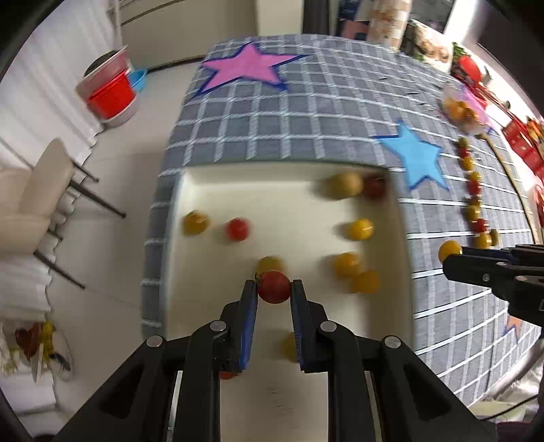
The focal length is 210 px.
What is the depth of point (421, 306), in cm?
16.8
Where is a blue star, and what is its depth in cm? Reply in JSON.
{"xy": [418, 155], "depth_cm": 22.5}
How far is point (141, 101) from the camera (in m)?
1.073
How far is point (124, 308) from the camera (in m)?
0.672
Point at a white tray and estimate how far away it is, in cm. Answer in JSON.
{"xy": [274, 402], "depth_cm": 14.3}
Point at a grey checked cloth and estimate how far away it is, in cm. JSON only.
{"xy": [348, 94], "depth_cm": 26.1}
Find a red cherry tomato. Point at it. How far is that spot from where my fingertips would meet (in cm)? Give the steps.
Where the fingertips would meet: pixel (273, 286), depth ≈ 13.1 cm
Red cherry tomato: pixel (274, 286), depth ≈ 11.4 cm
Ahead = object depth - fingertip depth = 11.4 - 13.1 = -1.7 cm
Right of the fingertips ≈ 0.1 cm
Down from the fingertips ≈ -0.5 cm
Straight-line distance = √(ahead² + right² + down²) = √((-1.7)² + 0.1² + (-0.5)²) = 1.8 cm
